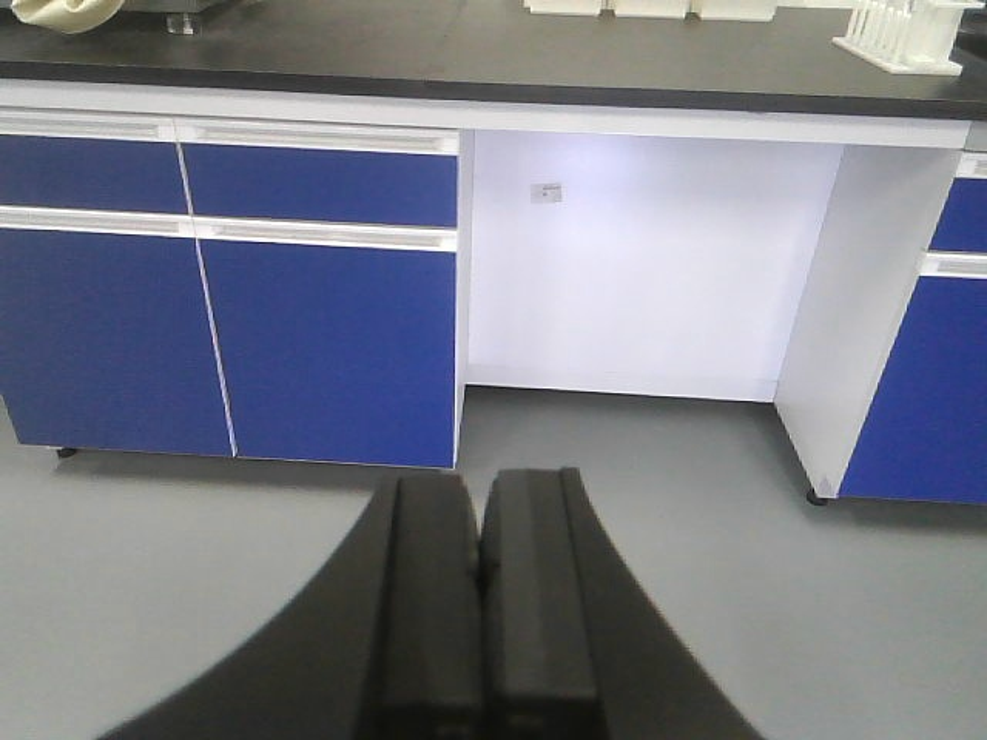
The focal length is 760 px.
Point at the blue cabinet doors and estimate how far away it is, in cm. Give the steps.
Location: (332, 347)
Edges: (218, 349), (454, 359)
Apparent size = sqrt((454 - 218)^2 + (359 - 349)^2) = 236 px
Actual size ≈ 38.0 cm
Distance = focal length * actual size / apparent size = 760 * 38.0 / 236 = 122.4 cm
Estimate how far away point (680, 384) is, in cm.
161.4
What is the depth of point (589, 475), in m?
1.419
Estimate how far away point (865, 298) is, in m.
1.218
